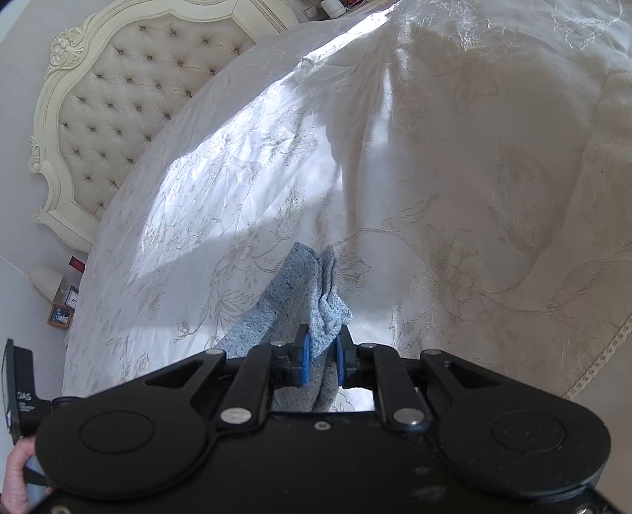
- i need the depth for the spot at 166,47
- 1016mm
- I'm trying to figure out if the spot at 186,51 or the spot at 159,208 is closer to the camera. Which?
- the spot at 159,208
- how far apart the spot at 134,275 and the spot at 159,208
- 240mm
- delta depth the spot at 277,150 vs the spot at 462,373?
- 354mm
